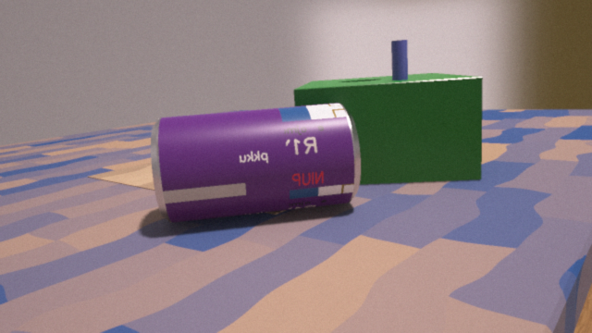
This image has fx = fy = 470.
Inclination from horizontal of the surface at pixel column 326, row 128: 50°
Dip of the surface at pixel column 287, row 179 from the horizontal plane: 79°
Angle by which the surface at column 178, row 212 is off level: 49°
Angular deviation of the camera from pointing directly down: 78°
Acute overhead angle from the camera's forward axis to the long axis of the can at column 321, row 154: 82°
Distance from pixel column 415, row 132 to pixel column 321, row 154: 4 inches
